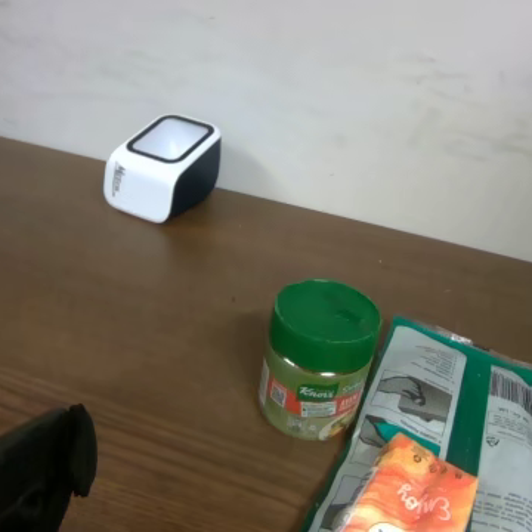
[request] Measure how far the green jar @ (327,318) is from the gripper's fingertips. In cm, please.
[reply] It's 18.2 centimeters.
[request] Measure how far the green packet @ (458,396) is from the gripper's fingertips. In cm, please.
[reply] It's 27.0 centimeters.
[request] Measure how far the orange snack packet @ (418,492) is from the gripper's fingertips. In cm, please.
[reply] It's 17.2 centimeters.
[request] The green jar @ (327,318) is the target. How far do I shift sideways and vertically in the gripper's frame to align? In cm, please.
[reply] To line the gripper up with the green jar @ (327,318) in its own frame, it should move 0.4 centimeters to the right and 7.2 centimeters down.
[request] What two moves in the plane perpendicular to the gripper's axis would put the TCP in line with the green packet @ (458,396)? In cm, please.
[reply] Move the gripper 9.8 centimeters to the right and 15.5 centimeters down.
